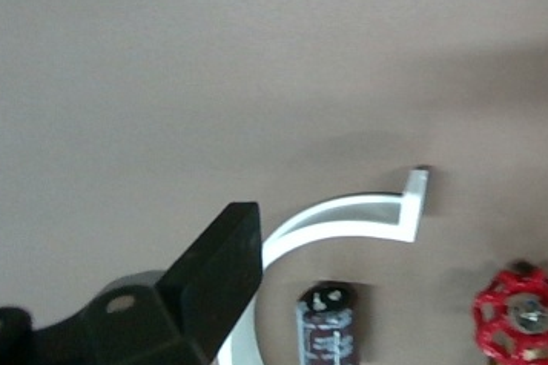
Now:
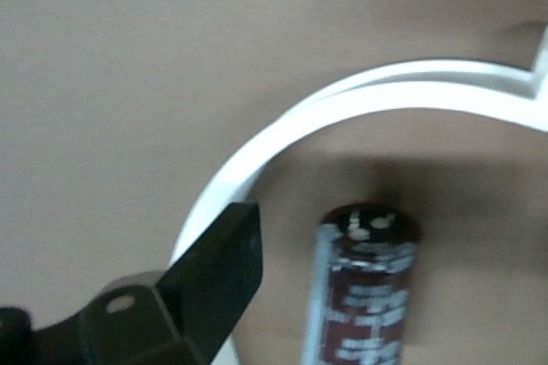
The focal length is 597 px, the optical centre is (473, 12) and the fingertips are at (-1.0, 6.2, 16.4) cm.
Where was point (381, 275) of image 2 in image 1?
[332, 330]
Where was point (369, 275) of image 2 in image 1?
[325, 331]
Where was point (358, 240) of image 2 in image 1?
[318, 310]
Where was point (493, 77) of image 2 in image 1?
[383, 205]
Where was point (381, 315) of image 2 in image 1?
[337, 352]
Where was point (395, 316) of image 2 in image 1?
[346, 351]
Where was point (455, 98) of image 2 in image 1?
[355, 229]
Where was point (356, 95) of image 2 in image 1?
[298, 234]
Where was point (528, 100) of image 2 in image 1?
[395, 225]
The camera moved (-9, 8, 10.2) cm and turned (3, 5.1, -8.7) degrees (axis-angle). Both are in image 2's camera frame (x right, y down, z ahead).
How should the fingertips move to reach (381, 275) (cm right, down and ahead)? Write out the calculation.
In image 1: (332, 330)
Lens distortion: small
Corrected for the turn = (332, 330) rotated by (-3, -5.1, 8.7) degrees = (217, 351)
Disparity in x = 217 - 381 = -164 px
Pixels from centre = 217 - 473 = -256 px
Depth = (focal length * move right - pixels from centre * move ahead) / disparity = (597 * (-9) - (-256) * 10.2) / (-164) = (-5373 - (-2611.2)) / (-164) = -2761.8 / (-164) = 16.8 cm
Right of the camera = (x - centre x) * depth / focal length = (381 - 473) * 16.8 / 597 = -2.6 cm
Down from the camera = (y - centre y) * depth / focal length = (275 - 12) * 16.8 / 597 = 7.4 cm
From the fingertips = (right, down, depth) - fingertips = (-2.6, 7.4, 16.8) - (-1.0, 6.2, 16.4) = (-1.6, 1.2, 0.4) cm
Would closing now pinch that exact spot? maybe
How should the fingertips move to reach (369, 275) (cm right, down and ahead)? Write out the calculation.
In image 1: (325, 331)
Lens distortion: small
Corrected for the turn = (325, 331) rotated by (-3, -5.1, 8.7) degrees = (209, 351)
Disparity in x = 209 - 369 = -160 px
Pixels from centre = 209 - 473 = -264 px
Depth = (focal length * move right - pixels from centre * move ahead) / disparity = (597 * (-9) - (-264) * 10.2) / (-160) = (-5373 - (-2692.8)) / (-160) = -2680.2 / (-160) = 16.8 cm
Right of the camera = (x - centre x) * depth / focal length = (369 - 473) * 16.8 / 597 = -2.9 cm
Down from the camera = (y - centre y) * depth / focal length = (275 - 12) * 16.8 / 597 = 7.4 cm
From the fingertips = (right, down, depth) - fingertips = (-2.9, 7.4, 16.8) - (-1.0, 6.2, 16.4) = (-1.9, 1.2, 0.4) cm
Would closing now pinch that exact spot? maybe
